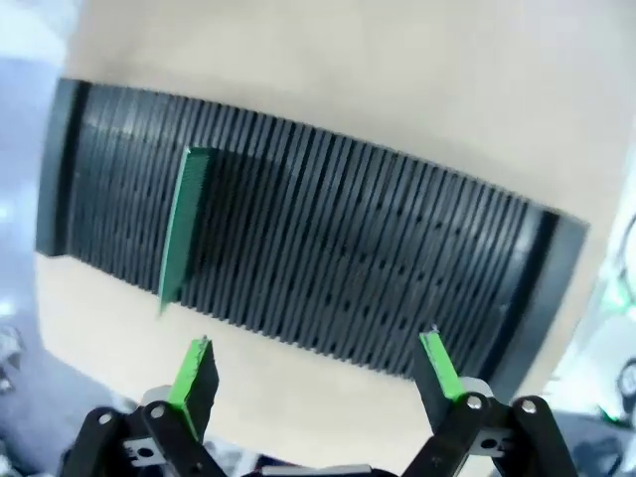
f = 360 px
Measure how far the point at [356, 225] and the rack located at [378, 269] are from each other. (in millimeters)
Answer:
Roughly 39mm
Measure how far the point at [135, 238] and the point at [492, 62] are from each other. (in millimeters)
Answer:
Roughly 350mm
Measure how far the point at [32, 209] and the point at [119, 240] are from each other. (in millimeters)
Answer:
Roughly 1528mm
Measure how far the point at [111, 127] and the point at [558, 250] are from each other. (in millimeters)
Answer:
Roughly 391mm
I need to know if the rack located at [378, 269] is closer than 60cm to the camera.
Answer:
Yes
